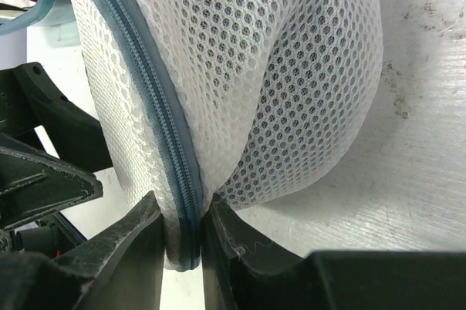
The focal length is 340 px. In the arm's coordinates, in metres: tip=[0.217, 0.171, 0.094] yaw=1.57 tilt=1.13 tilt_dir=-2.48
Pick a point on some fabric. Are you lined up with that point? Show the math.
Fabric: at (267, 36)
Going straight down, the gripper lands at: (302, 179)
Error right in the picture ≈ 0.043 m (measured in the arm's xy plane; from this camera angle, the point appears left of the landing spot)
Error up in the picture ≈ 0.061 m
Picture right, in the arm's axes = (cos(yaw), sin(yaw)) = (cos(1.57), sin(1.57)) = (0.001, 1.000)
Picture up, in the arm's axes = (-sin(yaw), cos(yaw)) = (-1.000, 0.001)
Move = error right · picture right + error up · picture up = 0.043 · (0.001, 1.000) + 0.061 · (-1.000, 0.001) = (-0.061, 0.043) m
Target = tip + move = (0.217, 0.171) + (-0.061, 0.043) = (0.156, 0.214) m
Length of the move = √((-0.061)² + 0.043²) = 0.075 m
Lined up (within 0.02 m)? 0.075 ≥ 0.02, so no
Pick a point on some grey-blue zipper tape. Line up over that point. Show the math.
Grey-blue zipper tape: at (167, 106)
Going straight down, the gripper lands at: (302, 179)
Error right in the picture ≈ 0.032 m (measured in the arm's xy plane; from this camera angle, the point appears left of the landing spot)
Error up in the picture ≈ 0.036 m
Picture right, in the arm's axes = (cos(yaw), sin(yaw)) = (cos(1.57), sin(1.57)) = (0.001, 1.000)
Picture up, in the arm's axes = (-sin(yaw), cos(yaw)) = (-1.000, 0.001)
Move = error right · picture right + error up · picture up = 0.032 · (0.001, 1.000) + 0.036 · (-1.000, 0.001) = (-0.036, 0.032) m
Target = tip + move = (0.217, 0.171) + (-0.036, 0.032) = (0.181, 0.203) m
Length of the move = √((-0.036)² + 0.032²) = 0.048 m
Lined up already (within 0.02 m)? 0.048 ≥ 0.02, so no
